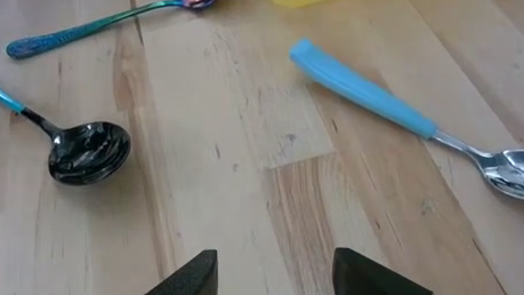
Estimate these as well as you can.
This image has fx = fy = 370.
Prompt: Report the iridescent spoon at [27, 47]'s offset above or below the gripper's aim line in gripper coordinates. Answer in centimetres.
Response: up 6.7

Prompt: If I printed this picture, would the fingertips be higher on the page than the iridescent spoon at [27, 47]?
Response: no

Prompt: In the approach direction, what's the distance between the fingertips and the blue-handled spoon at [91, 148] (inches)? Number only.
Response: 3.4

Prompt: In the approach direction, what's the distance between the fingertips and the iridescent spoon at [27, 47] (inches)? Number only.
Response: 6.6

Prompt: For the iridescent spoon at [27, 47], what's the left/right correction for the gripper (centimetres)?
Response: left 15.5

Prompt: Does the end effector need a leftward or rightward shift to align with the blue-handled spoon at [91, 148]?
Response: left

